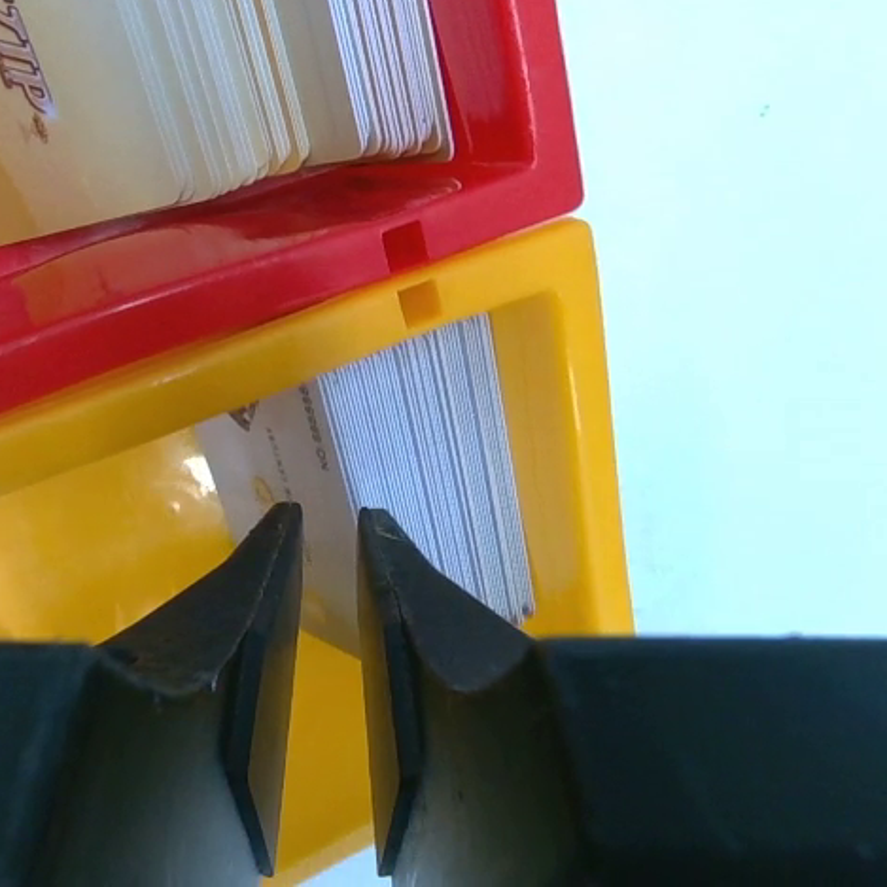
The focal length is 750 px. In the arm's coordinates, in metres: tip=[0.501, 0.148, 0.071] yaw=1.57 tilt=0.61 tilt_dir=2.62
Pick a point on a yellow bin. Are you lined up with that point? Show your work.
Yellow bin: at (57, 519)
Going straight down, the gripper lands at: (308, 497)
Offset right in the picture ~ -0.054 m
Offset up in the picture ~ -0.020 m
Picture right, in the arm's axes = (cos(yaw), sin(yaw)) = (cos(1.57), sin(1.57)) = (0.001, 1.000)
Picture up, in the arm's axes = (-sin(yaw), cos(yaw)) = (-1.000, 0.001)
Move = offset right * picture right + offset up * picture up = -0.054 * (0.001, 1.000) + (-0.020) * (-1.000, 0.001) = (0.020, -0.054) m
Goal = tip + move = (0.501, 0.148) + (0.020, -0.054) = (0.521, 0.094) m
Distance to move = sqrt(0.020**2 + (-0.054)**2) = 0.058 m
Lined up (within 0.02 m)? 0.058 >= 0.02, so no
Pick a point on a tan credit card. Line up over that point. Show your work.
Tan credit card: at (50, 120)
Going straight down, the gripper lands at: (308, 497)
Offset right in the picture ~ -0.044 m
Offset up in the picture ~ 0.076 m
Picture right, in the arm's axes = (cos(yaw), sin(yaw)) = (cos(1.57), sin(1.57)) = (0.001, 1.000)
Picture up, in the arm's axes = (-sin(yaw), cos(yaw)) = (-1.000, 0.001)
Move = offset right * picture right + offset up * picture up = -0.044 * (0.001, 1.000) + 0.076 * (-1.000, 0.001) = (-0.076, -0.044) m
Goal = tip + move = (0.501, 0.148) + (-0.076, -0.044) = (0.425, 0.104) m
Distance to move = sqrt((-0.076)**2 + (-0.044)**2) = 0.088 m
Lined up to begin with (within 0.02 m)? 0.088 >= 0.02, so no
